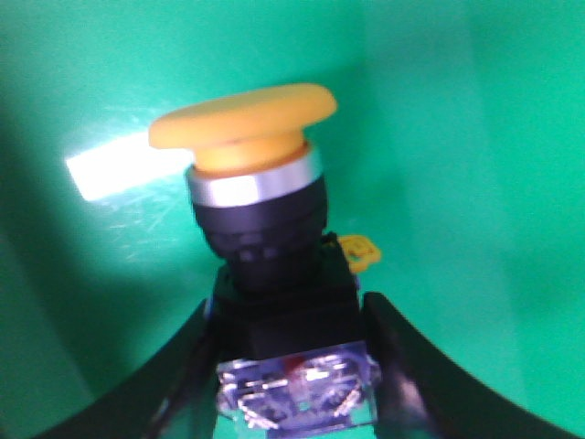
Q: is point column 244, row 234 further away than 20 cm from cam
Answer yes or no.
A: no
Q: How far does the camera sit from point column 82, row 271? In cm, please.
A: 14.6
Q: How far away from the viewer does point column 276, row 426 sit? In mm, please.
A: 98
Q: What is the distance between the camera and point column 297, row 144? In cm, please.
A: 9.0
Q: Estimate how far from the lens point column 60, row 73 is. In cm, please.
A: 13.5
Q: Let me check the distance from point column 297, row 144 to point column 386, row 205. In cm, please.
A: 7.4
